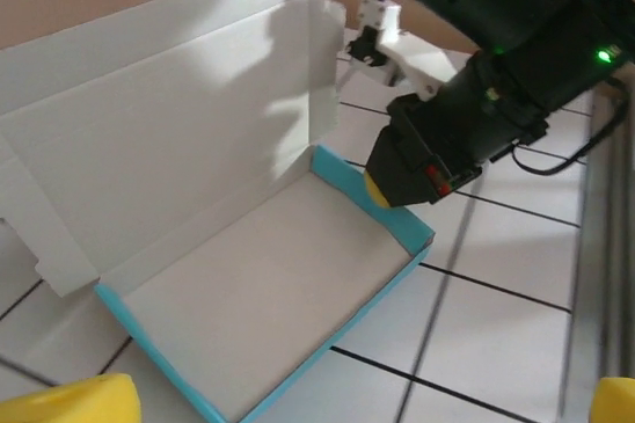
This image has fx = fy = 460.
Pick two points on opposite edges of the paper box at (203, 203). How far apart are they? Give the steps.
Physical size: about 23.2 cm
Endpoints: (138, 7), (270, 402)
Apparent size = sqrt((270 - 138)^2 + (402 - 7)^2) = 416 px
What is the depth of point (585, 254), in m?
0.40
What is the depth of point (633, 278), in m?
0.38
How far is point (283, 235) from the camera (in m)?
0.38
